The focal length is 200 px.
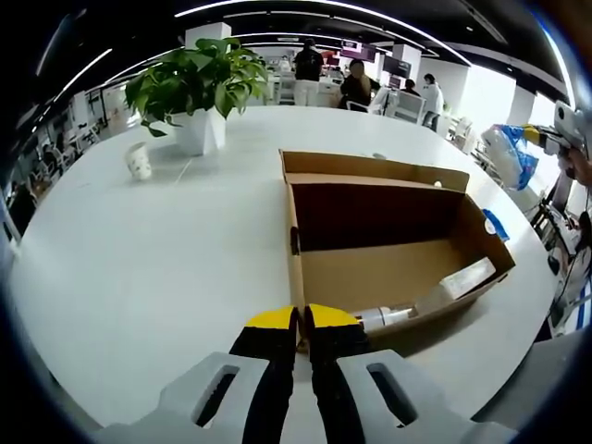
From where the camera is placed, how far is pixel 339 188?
0.694 ft

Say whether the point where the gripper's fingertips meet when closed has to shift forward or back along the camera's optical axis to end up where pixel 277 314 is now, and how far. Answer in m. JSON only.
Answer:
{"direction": "back", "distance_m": 0.028}

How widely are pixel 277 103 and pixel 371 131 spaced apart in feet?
8.689

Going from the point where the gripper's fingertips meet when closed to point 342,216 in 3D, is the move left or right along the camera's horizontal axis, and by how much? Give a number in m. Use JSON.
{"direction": "right", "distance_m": 0.052}

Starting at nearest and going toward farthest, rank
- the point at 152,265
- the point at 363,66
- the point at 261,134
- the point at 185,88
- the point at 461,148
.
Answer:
the point at 152,265 → the point at 185,88 → the point at 261,134 → the point at 363,66 → the point at 461,148

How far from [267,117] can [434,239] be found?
0.718 meters

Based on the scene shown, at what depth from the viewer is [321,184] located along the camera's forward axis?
20.6 centimetres

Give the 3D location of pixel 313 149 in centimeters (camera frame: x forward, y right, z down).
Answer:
(48.2, 2.6, -18.5)

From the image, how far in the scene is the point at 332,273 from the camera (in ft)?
0.747

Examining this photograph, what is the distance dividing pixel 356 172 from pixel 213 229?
280mm

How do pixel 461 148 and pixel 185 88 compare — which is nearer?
pixel 185 88

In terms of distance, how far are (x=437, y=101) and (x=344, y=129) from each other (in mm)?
3226

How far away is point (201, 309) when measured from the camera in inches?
7.14

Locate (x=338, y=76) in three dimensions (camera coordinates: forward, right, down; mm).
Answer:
(3165, 725, -2986)

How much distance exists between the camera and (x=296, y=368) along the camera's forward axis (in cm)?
14.8

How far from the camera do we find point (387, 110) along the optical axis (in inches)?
102.61

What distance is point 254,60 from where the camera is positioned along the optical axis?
1.227 ft

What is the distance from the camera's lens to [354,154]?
1.589 ft

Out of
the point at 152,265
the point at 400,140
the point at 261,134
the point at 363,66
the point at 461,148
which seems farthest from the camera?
the point at 461,148

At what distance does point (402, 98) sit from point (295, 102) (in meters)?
1.700

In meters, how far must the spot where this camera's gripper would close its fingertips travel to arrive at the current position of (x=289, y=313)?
0.027

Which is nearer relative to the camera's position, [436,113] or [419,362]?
[419,362]

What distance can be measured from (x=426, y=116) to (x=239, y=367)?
12.526ft

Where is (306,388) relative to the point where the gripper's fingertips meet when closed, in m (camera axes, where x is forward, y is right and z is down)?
(0.011, 0.006, 0.111)

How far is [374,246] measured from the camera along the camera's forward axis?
0.259 m

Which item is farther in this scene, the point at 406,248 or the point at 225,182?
the point at 225,182

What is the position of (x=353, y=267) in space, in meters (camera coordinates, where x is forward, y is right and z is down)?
(0.234, 0.064, 0.059)
